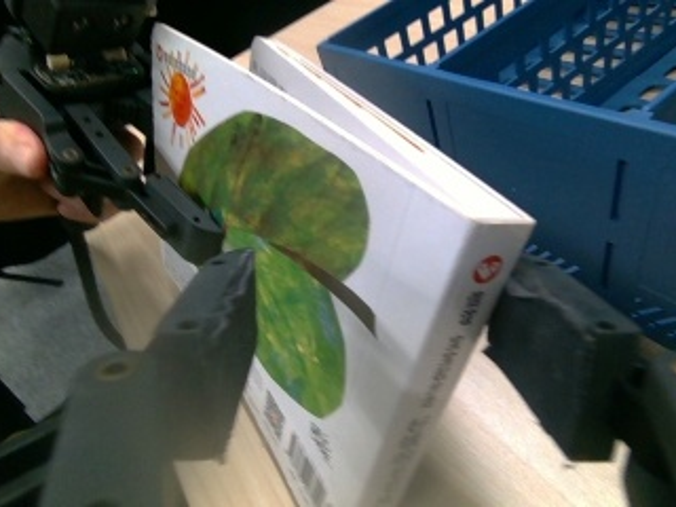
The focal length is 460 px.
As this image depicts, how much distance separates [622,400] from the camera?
0.068 meters

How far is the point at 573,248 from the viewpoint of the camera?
0.178m

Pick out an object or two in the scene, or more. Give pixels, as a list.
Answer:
- book (309, 275)

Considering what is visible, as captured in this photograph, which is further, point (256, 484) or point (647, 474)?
point (256, 484)

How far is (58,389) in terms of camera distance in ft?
4.124

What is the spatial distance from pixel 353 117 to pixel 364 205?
0.047 meters

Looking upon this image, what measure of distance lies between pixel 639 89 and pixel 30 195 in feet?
1.175

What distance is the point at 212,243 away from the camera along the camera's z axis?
0.613ft

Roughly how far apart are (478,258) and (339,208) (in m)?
0.052

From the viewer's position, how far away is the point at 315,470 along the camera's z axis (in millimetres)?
155

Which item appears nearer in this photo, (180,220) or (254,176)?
(254,176)

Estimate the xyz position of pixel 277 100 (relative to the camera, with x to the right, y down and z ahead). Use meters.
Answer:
(-0.018, -0.046, 0.138)

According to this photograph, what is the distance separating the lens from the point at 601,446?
74 millimetres

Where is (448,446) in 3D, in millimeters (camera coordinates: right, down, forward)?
(41, 72, 171)

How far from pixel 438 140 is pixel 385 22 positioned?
0.099m

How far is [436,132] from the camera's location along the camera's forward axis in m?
0.204

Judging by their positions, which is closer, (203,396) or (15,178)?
(203,396)

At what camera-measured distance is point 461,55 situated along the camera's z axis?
19.8 cm
